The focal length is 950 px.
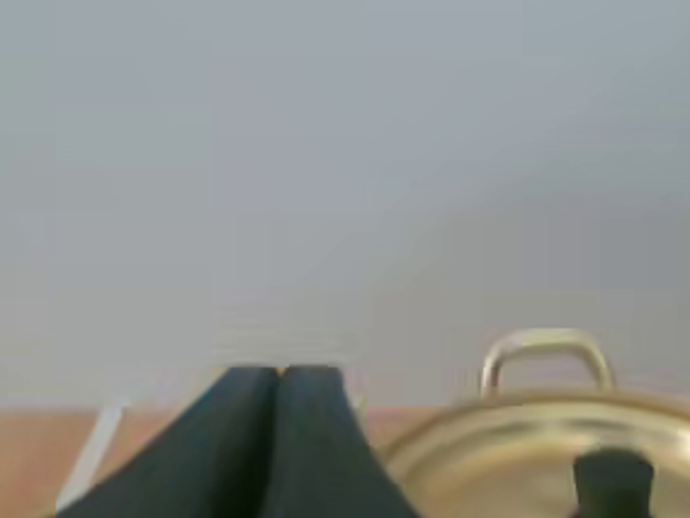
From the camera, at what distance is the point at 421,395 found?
0.564 m

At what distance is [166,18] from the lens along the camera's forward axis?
0.441m

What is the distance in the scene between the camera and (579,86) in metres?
0.450

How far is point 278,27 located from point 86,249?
167mm

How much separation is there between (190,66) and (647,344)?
29.5 centimetres

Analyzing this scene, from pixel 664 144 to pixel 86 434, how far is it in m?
0.342

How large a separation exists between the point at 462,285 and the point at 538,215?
0.060 meters

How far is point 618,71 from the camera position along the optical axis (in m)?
0.445

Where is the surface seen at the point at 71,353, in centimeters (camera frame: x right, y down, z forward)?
(-15.6, 5.3, 55.5)

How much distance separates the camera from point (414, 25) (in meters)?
0.437

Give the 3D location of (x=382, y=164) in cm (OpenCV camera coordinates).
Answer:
(1.9, -4.9, 48.0)

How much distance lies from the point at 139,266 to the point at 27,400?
0.108m

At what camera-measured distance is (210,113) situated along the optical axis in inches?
18.47

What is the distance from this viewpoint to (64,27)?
1.467 ft

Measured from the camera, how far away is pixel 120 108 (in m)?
0.470

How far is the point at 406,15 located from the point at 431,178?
3.48 inches

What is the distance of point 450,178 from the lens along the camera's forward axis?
48.3 cm

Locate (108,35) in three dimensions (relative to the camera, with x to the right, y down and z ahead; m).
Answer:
(-0.113, -0.107, 0.448)
